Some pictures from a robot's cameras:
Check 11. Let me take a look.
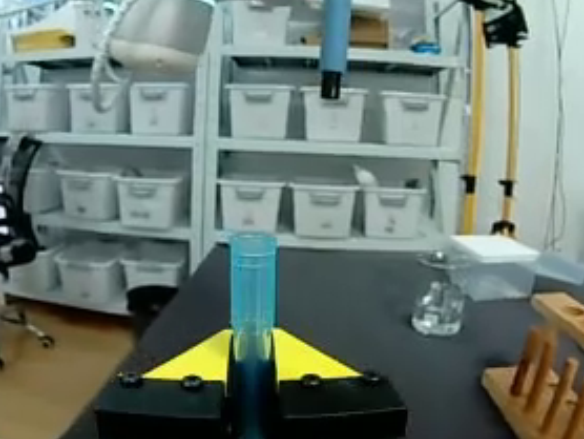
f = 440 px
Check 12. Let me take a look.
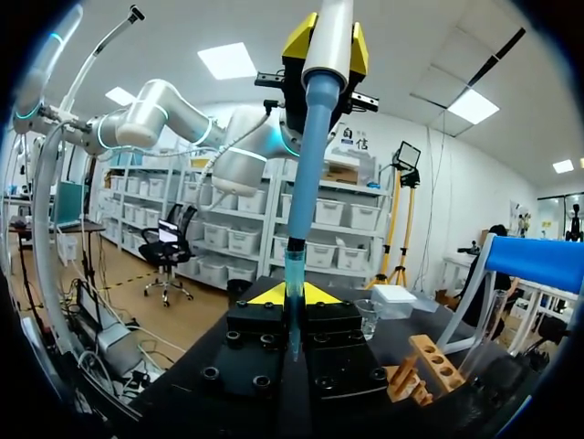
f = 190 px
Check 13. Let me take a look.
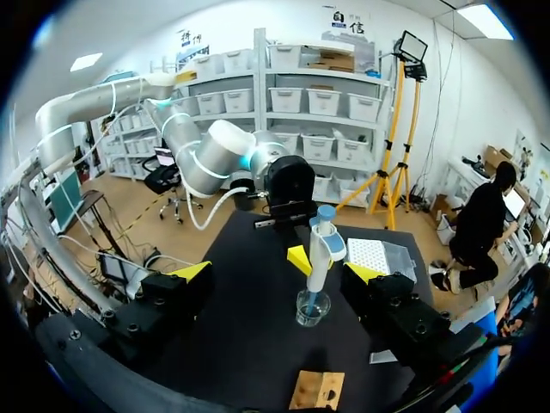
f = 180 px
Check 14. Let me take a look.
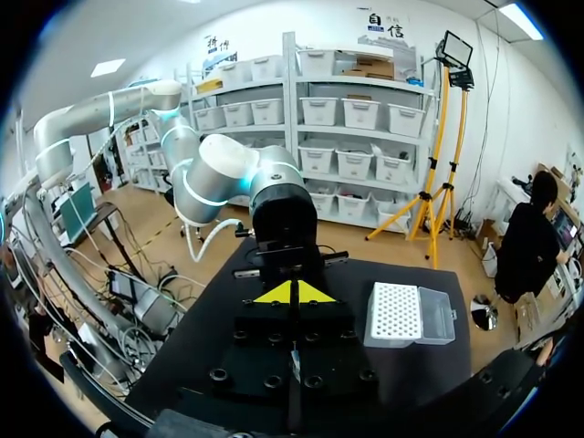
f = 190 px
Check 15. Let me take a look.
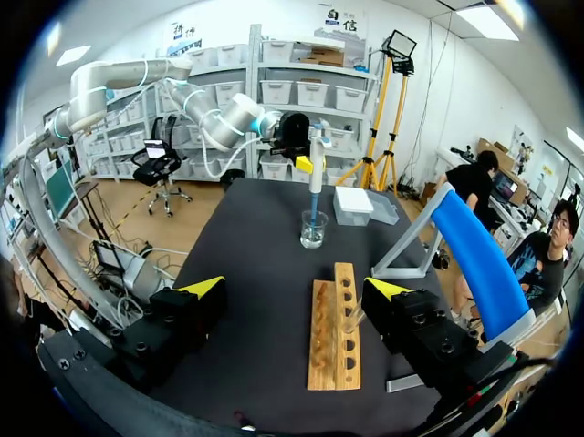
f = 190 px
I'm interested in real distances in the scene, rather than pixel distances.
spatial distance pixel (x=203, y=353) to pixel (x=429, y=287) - 1.8 feet
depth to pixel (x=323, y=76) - 5.6 feet
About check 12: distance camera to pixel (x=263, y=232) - 6.2 feet
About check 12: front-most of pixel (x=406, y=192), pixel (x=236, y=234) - pixel (x=236, y=234)
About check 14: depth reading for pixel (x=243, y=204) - 6.9 feet
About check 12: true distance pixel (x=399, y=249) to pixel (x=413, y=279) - 1.7 feet
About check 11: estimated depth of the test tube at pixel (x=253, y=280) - 0.3 feet
